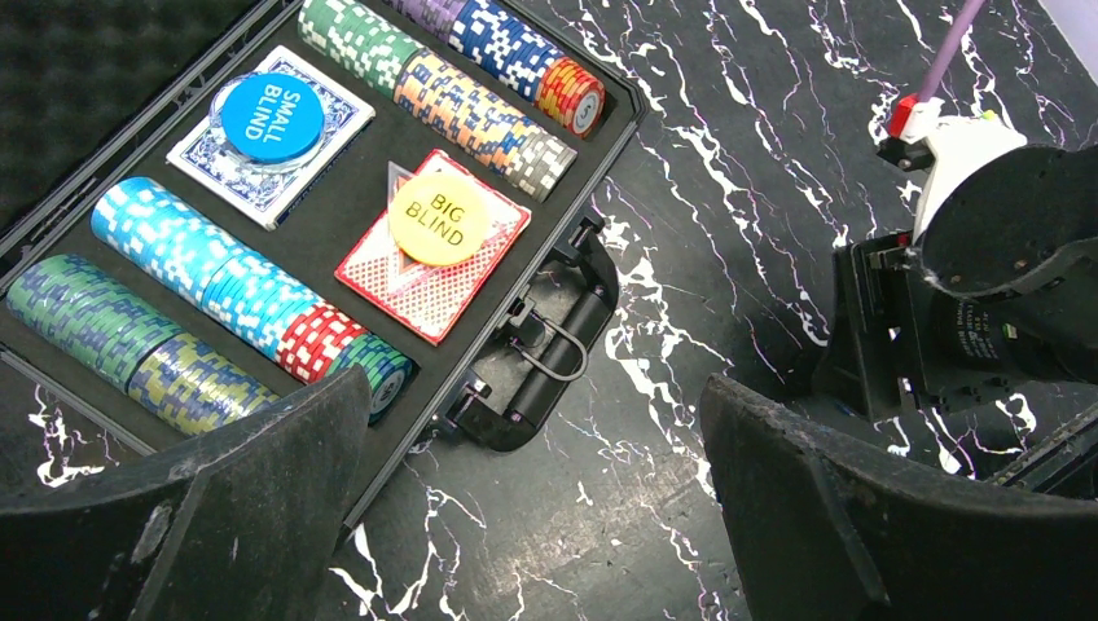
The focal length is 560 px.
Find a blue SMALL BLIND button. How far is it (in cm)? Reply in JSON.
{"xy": [271, 115], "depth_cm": 28.5}
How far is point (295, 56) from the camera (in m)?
0.311
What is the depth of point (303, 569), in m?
0.110
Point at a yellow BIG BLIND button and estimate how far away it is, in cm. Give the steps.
Location: (439, 220)
Endpoints: (388, 226), (488, 210)
Size in the image = sqrt((488 - 388)**2 + (226 - 210)**2) = 101 px
Real size ~ 5.1 cm
Depth = focal length * real size / size in the image = 560 * 5.1 / 101 = 28.3 cm
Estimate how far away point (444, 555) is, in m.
0.323
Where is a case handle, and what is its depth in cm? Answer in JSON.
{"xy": [550, 349], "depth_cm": 33.7}
